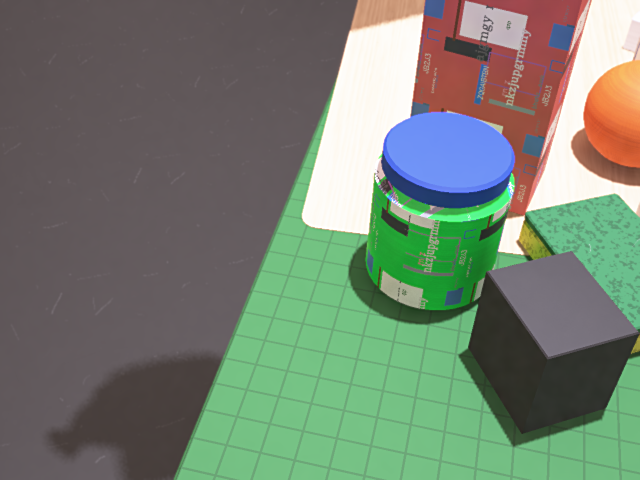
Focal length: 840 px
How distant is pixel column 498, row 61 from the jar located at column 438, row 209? 12.2 cm
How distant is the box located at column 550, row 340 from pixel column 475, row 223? 8.2 cm
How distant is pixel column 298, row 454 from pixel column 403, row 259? 12.9 cm
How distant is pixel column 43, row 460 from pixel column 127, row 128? 87.7 cm
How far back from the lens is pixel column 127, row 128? 193.6 cm
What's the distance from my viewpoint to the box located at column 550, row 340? 42.4 cm
